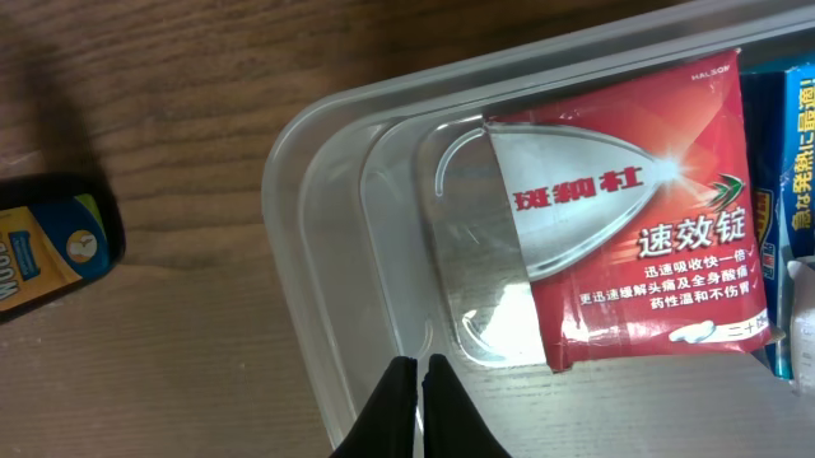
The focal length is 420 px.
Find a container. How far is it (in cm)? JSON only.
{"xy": [395, 239], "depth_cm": 18.2}
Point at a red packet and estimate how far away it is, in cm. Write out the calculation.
Pixel: (624, 157)
Edges: (610, 86), (680, 353)
Span in the image = √((680 − 610)² + (353 − 86)²) = 276 px
True span ≈ 8.6 cm
Distance = focal length × true span ÷ span in the image = 420 × 8.6 ÷ 276 = 13.1 cm
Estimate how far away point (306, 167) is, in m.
0.180
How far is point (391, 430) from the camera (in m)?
0.062
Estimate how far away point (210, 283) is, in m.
0.198
